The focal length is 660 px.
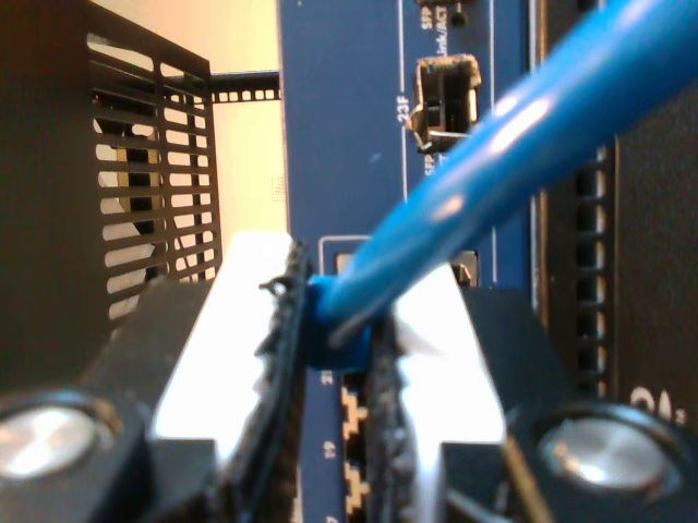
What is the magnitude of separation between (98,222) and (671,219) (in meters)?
0.335

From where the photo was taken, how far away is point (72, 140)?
36.0cm

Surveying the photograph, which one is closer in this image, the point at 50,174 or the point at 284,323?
the point at 284,323

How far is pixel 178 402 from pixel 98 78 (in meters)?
0.370

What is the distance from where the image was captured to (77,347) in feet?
1.167

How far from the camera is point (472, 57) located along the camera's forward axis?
125mm

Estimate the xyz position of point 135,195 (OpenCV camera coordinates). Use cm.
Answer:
(-14.3, -4.1, 43.1)

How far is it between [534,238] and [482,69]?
34 millimetres

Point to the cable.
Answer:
(513,131)

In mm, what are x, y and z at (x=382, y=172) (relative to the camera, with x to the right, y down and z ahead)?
(5, -17, 130)

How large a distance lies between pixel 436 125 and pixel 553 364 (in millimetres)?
64

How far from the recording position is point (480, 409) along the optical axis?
0.225 ft

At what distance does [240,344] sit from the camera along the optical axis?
79 millimetres

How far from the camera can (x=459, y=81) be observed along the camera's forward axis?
0.416 feet

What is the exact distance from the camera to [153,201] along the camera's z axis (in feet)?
1.500

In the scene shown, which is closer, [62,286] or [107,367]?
[107,367]

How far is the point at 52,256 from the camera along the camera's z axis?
1.110ft
